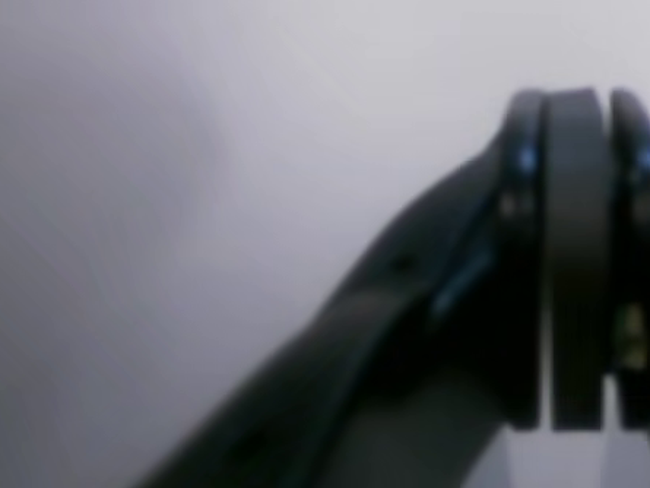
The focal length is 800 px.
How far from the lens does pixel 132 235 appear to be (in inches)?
8.02

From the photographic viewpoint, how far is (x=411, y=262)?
88 mm

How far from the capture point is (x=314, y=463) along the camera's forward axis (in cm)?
6.6

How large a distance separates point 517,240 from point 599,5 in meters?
0.096

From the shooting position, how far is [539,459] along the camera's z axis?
0.172 m

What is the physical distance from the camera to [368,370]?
0.074m

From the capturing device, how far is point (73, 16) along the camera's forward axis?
0.208 m

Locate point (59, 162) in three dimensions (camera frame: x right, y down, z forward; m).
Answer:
(-0.058, -0.020, 0.210)

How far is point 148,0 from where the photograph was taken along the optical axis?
7.92 inches

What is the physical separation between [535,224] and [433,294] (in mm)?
21

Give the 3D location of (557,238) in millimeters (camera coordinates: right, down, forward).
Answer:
(28, 0, 94)

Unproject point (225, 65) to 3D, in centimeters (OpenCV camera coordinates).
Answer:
(-2.1, -4.1, 19.4)

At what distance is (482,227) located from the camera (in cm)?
9.1

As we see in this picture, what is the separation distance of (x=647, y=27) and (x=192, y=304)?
0.396 ft

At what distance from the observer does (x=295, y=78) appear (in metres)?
0.188
